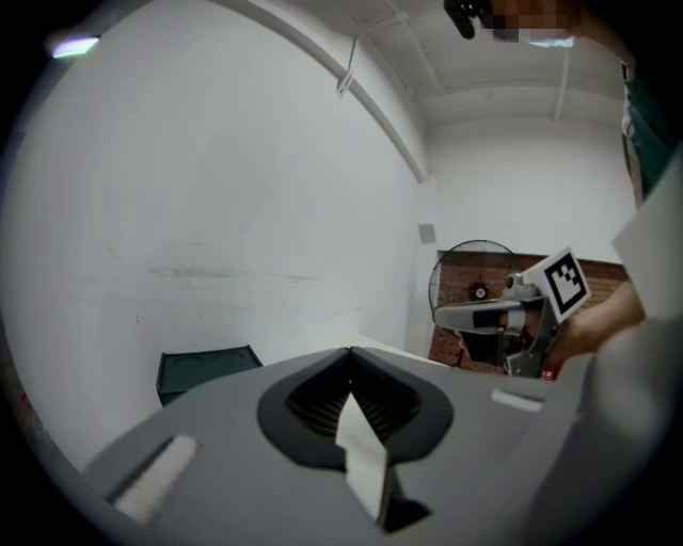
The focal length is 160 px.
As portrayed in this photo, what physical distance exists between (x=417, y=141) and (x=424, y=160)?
0.727ft

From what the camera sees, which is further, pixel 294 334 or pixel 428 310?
pixel 428 310

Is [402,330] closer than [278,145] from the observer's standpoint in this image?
No

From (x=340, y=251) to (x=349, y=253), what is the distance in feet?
0.183

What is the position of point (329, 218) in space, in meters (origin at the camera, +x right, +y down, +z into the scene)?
(-0.056, -0.211, 0.611)

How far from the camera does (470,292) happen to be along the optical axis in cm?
107.5

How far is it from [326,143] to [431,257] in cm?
142.1

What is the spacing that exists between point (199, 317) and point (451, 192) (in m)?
2.067

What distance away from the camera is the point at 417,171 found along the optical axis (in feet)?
4.326

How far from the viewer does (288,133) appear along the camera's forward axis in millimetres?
432

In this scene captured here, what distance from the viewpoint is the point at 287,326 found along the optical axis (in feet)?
1.675

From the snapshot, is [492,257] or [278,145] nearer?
[278,145]

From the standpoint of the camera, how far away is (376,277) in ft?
2.994

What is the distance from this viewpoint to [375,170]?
834mm

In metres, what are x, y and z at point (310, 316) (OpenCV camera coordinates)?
(-0.124, 0.166, 0.579)

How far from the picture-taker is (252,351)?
38.0 centimetres

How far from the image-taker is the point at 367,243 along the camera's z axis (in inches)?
32.25

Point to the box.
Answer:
[204,371]
